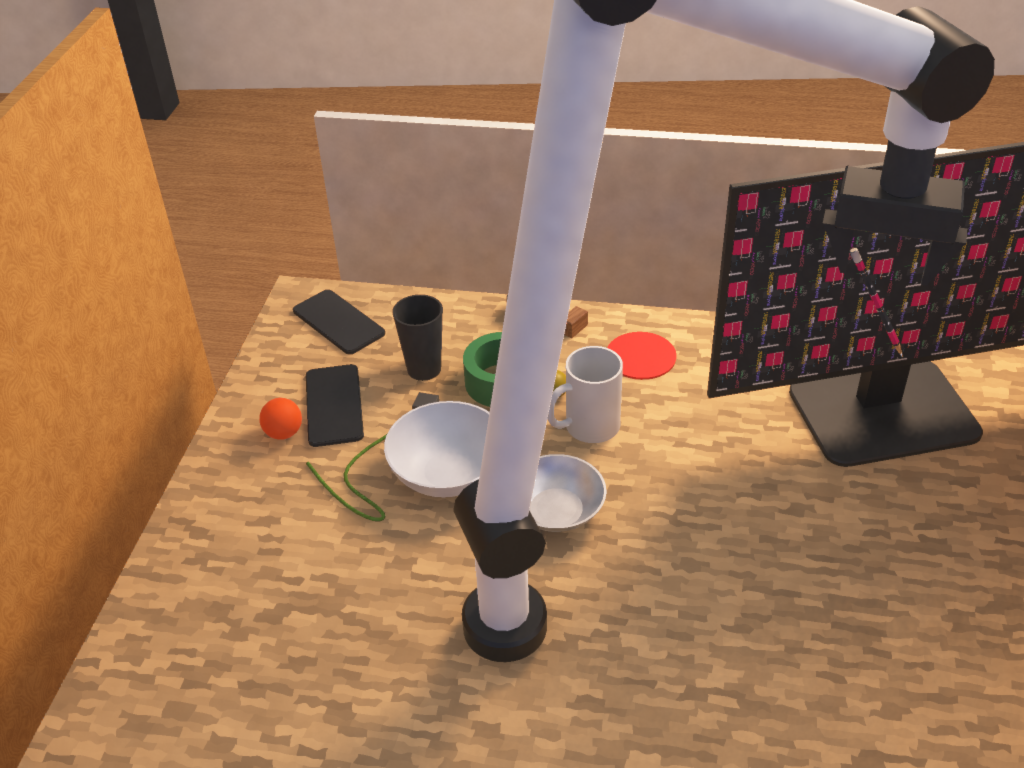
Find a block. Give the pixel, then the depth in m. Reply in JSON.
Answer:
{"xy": [576, 321], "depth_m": 1.712}

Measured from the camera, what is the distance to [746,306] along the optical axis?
1.400 meters

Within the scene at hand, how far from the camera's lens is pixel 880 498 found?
1.474m

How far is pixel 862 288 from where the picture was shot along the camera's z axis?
55.87 inches

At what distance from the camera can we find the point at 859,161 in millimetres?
1866

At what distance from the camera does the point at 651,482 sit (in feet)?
4.944

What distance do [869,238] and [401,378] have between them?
675 mm

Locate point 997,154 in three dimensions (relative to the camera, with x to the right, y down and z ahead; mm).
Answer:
(553, -261, 1324)

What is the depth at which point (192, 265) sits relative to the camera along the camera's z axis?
10.566 ft

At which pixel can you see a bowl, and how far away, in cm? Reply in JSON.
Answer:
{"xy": [438, 447], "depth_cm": 155.9}

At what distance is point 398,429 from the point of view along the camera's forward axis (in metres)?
1.531

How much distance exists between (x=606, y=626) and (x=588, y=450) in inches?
11.19

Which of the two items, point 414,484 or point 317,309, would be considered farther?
point 317,309

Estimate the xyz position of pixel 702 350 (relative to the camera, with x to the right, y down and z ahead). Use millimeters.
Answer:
(278, -49, 1696)

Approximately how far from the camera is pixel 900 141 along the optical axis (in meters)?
1.066

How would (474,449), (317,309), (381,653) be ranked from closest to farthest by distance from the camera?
(381,653), (474,449), (317,309)

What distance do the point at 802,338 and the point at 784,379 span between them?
0.068m

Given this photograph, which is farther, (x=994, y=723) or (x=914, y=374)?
(x=914, y=374)

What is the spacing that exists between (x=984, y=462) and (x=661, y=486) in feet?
1.388
